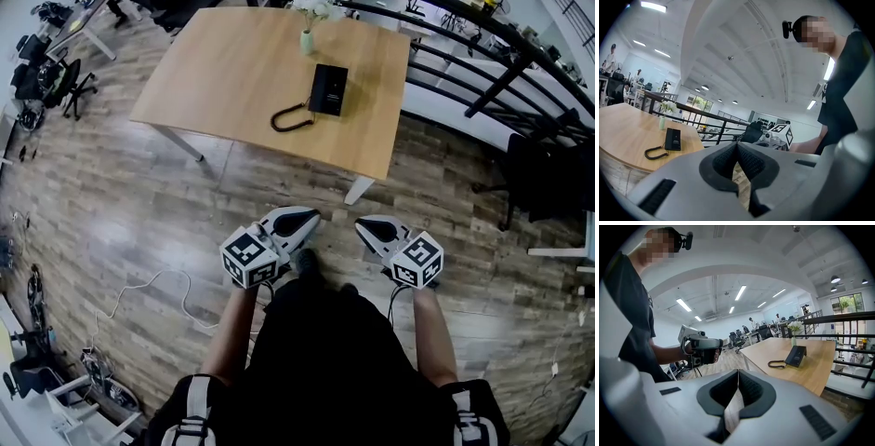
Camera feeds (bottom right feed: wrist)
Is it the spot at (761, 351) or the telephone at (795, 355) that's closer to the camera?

The telephone at (795, 355)

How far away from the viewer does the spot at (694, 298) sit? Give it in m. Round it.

2.58 metres

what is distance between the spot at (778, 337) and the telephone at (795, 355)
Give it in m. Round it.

0.86 metres

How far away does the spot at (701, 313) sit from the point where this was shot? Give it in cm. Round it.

437 centimetres

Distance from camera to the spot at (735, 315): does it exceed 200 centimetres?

Yes

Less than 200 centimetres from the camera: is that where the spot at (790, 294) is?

No

